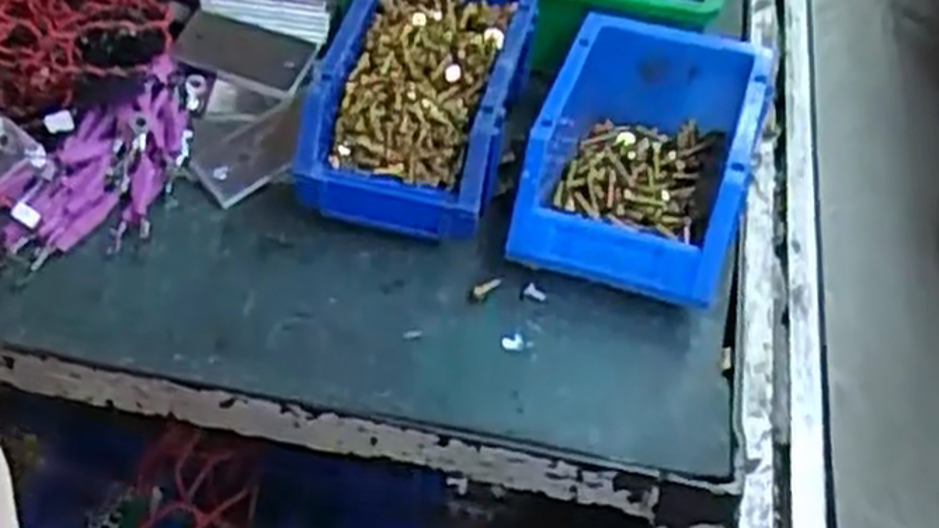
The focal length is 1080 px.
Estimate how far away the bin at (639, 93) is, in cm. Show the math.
Endpoints: (668, 26), (603, 285)
True size: about 14.5 cm
Apparent size = sqrt((668 - 603)^2 + (285 - 26)^2) = 267 px
Depth = focal length * true size / apparent size = 1080 * 14.5 / 267 = 58.7 cm
